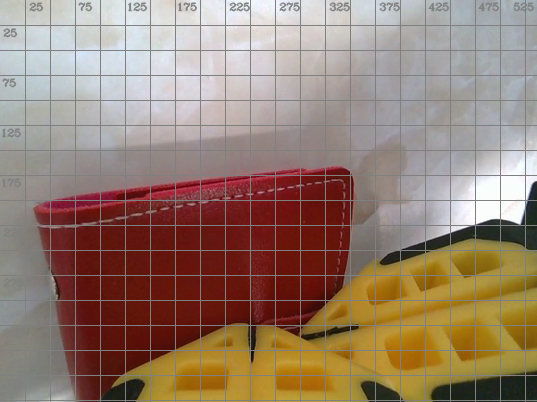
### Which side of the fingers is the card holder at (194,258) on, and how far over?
Left by 0.013 m

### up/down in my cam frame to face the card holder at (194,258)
Up

